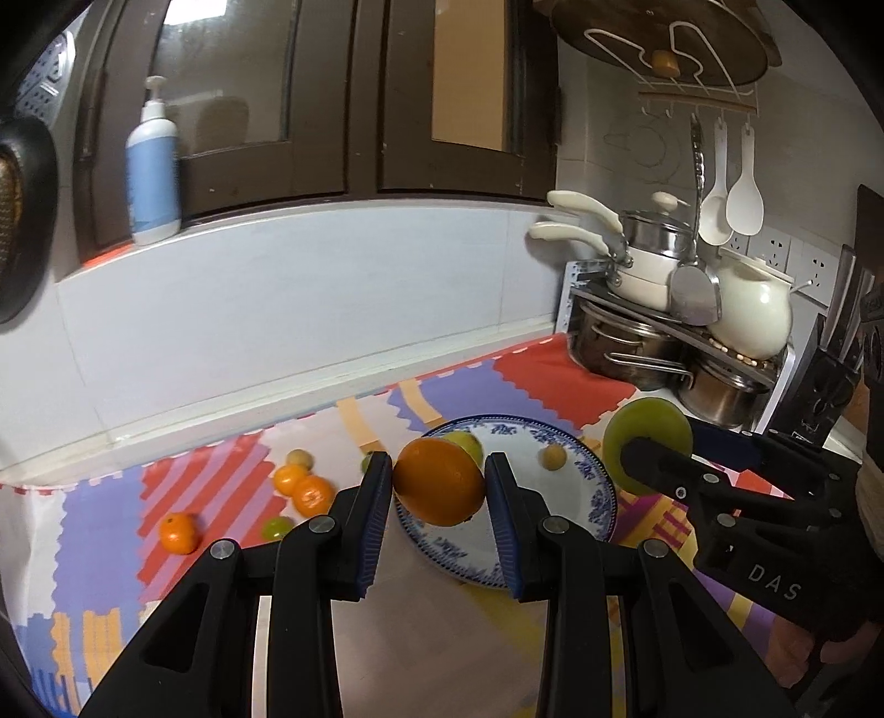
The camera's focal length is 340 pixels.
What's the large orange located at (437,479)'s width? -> About 3.4 centimetres.
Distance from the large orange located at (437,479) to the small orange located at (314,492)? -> roughly 20.1 centimetres
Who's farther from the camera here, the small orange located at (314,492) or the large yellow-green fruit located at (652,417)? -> The more distant is the small orange.
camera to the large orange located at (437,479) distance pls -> About 11.0 centimetres from the camera.
